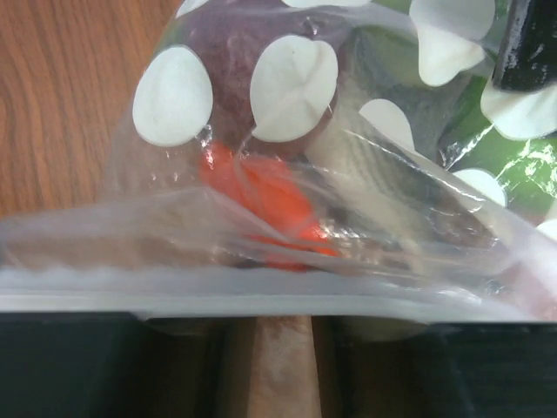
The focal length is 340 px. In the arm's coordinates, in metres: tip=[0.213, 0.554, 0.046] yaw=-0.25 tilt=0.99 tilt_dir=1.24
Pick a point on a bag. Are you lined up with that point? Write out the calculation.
Bag: pixel (324, 157)
Where the gripper would land if it went straight down: (282, 255)
Gap right in the picture ≈ 0.010 m
Gap up in the picture ≈ 0.034 m
Picture right, in the arm's axes = (cos(yaw), sin(yaw)) = (cos(-0.25), sin(-0.25)) = (0.969, -0.247)
Picture up, in the arm's axes = (-sin(yaw), cos(yaw)) = (0.247, 0.969)
Move = gap right × picture right + gap up × picture up = 0.010 × (0.969, -0.247) + 0.034 × (0.247, 0.969) = (0.018, 0.030) m
Goal = tip + move = (0.213, 0.554) + (0.018, 0.030) = (0.231, 0.584) m
Distance to move = √(0.018² + 0.030²) = 0.035 m
Lined up (within 0.02 m)? 0.035 ≥ 0.02, so no
